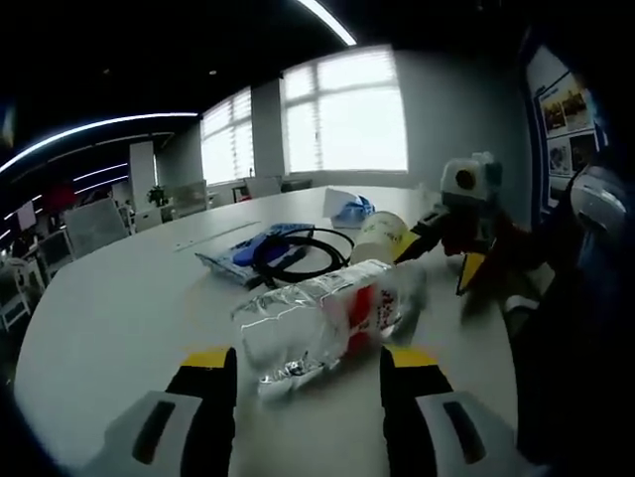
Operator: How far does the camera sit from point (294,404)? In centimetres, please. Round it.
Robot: Point (294,404) sits about 11 cm away.
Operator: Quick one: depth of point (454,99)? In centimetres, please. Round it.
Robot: I'd estimate 144 cm.
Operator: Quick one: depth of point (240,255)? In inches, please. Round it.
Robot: About 12 in.
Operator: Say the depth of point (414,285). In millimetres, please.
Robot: Looks like 229 mm.
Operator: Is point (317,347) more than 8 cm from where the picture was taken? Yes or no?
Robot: Yes.
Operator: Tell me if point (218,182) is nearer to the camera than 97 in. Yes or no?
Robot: No.
